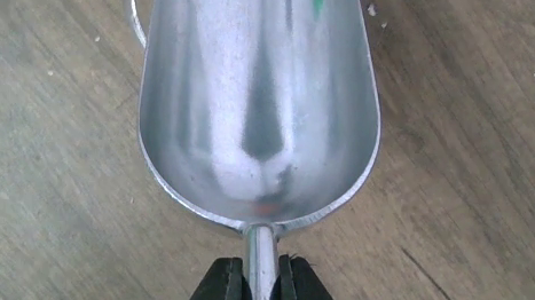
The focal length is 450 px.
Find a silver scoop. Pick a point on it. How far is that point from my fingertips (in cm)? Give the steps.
Where the fingertips would meet: pixel (259, 282), depth ≈ 9.5 cm
Silver scoop: pixel (260, 104), depth ≈ 11.2 cm
Forward = object depth - fingertip depth = 11.2 - 9.5 = 1.7 cm
Right of the fingertips ≈ 0.1 cm
Down from the fingertips ≈ -3.9 cm
Straight-line distance = sqrt(forward^2 + right^2 + down^2) = sqrt(1.7^2 + 0.1^2 + (-3.9)^2) = 4.3 cm
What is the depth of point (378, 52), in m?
0.22
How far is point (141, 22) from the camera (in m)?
0.21
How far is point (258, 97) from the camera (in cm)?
11.3
